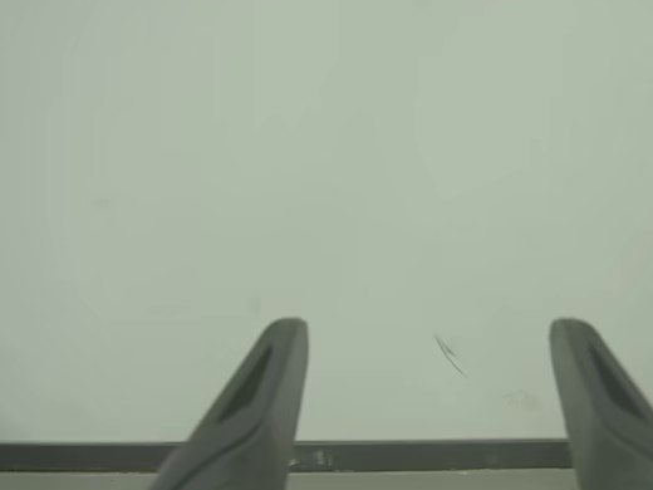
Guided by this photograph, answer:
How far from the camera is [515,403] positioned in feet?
2.203

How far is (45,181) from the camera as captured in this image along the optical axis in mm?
627

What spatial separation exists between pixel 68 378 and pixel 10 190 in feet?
0.748

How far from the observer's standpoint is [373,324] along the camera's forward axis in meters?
0.649

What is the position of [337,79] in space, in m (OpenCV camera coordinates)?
(0.010, -0.141, 0.535)

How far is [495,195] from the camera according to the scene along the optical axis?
0.559 metres

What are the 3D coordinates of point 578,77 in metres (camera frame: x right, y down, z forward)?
(0.213, -0.144, 0.496)

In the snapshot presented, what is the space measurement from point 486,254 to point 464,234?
1.24 inches

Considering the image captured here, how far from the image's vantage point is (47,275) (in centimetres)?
67.9

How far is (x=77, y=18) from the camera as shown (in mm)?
549

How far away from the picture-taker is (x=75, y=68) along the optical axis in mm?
570

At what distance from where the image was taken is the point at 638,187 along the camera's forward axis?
1.741 feet

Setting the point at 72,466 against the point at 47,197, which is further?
the point at 72,466

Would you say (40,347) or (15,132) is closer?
(15,132)

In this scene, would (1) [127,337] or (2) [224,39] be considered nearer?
(2) [224,39]

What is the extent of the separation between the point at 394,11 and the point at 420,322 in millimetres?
308

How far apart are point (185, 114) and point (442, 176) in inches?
9.25

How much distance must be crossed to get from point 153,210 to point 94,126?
0.090m

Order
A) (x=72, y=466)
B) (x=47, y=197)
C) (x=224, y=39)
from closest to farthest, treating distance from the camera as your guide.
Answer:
(x=224, y=39)
(x=47, y=197)
(x=72, y=466)

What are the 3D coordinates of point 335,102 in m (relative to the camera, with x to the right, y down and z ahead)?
(0.009, -0.124, 0.545)

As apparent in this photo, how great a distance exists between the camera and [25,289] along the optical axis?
27.20 inches

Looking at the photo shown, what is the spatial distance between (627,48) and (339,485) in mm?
562

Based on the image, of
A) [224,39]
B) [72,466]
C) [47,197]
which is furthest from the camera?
[72,466]
